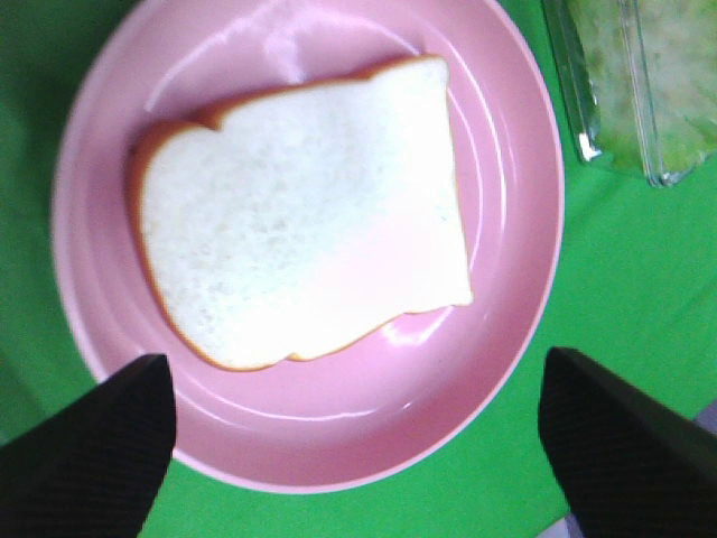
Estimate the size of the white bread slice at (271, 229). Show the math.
Actual span ≈ 12.6 cm
Edge pixels: (144, 259), (456, 186)
Span in the image = √((456 - 144)² + (259 - 186)²) = 320 px
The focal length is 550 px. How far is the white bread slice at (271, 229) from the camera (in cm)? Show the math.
Depth = focal length × actual span / span in the image = 550 × 12.6 / 320 = 21.7 cm
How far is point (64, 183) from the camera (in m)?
0.159
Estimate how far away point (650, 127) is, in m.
0.255
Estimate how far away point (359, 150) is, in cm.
20.5
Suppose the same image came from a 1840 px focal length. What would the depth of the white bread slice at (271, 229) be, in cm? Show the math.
Depth = focal length × actual span / span in the image = 1840 × 12.6 / 320 = 72.5 cm
